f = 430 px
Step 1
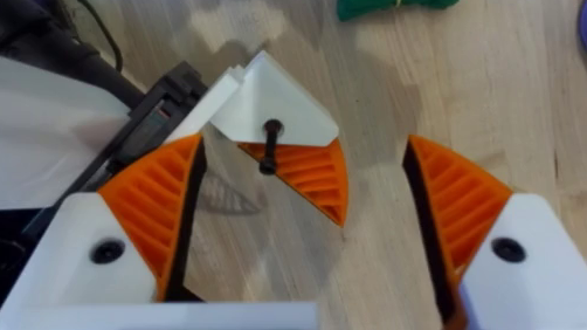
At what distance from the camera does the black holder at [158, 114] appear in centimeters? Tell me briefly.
Around 18.6 cm.

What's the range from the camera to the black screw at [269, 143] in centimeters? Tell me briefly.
Approximately 20.1 cm.

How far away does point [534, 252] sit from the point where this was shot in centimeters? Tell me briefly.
Point [534, 252] sits about 11.5 cm away.

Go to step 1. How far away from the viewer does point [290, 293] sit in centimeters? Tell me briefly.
Depth: 46.2 cm.

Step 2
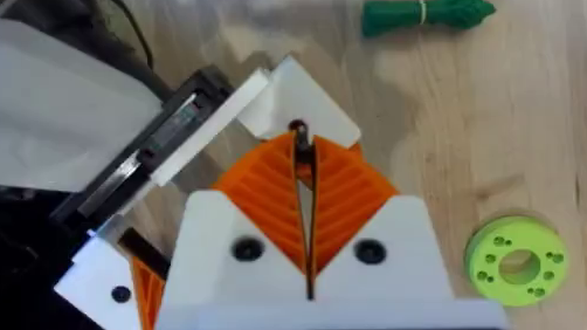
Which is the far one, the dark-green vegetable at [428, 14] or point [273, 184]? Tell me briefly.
Looks like the dark-green vegetable at [428, 14].

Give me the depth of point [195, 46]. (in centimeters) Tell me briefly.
I'd say 37.4 cm.

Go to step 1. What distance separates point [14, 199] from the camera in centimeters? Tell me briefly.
Roughly 16.7 cm.

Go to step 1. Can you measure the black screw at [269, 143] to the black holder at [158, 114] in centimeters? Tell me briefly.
Looks like 5.1 cm.

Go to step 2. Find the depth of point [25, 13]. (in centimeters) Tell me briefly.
Approximately 18.4 cm.

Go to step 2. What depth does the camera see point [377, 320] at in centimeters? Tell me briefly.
About 10.1 cm.

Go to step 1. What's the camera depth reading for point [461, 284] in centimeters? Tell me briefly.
The camera is 11.1 cm from point [461, 284].

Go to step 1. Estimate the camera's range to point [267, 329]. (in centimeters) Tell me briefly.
Approximately 9.3 cm.

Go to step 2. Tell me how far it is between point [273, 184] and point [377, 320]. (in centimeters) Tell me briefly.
Just about 6.4 cm.

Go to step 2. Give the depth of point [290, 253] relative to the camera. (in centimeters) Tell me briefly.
I'd say 12.5 cm.

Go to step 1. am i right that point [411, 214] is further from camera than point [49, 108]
yep

